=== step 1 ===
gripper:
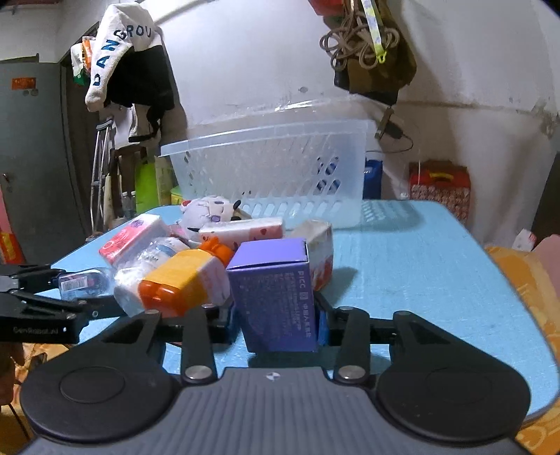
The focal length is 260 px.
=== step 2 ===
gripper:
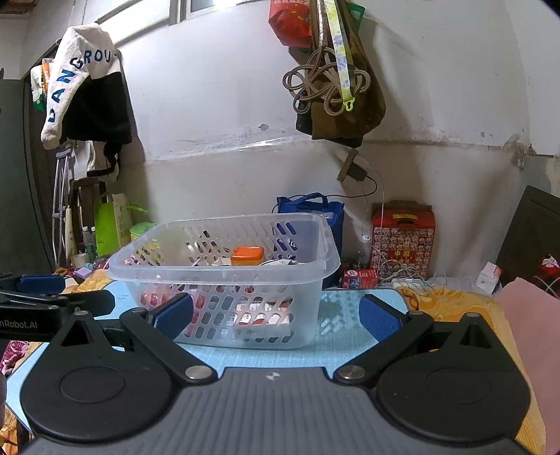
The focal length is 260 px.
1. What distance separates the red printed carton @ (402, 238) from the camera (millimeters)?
941 millimeters
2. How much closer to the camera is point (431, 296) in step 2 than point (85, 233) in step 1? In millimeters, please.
1316 millimeters
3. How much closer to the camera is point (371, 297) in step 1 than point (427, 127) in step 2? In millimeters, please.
638 millimeters
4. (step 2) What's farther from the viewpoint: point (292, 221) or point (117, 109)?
point (117, 109)
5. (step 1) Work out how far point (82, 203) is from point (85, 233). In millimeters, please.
304 millimeters
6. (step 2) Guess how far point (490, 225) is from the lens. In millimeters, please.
868 millimeters
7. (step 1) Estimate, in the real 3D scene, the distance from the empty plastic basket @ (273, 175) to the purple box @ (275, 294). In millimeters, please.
210 millimeters
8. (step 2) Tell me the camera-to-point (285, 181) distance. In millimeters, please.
1031 millimeters
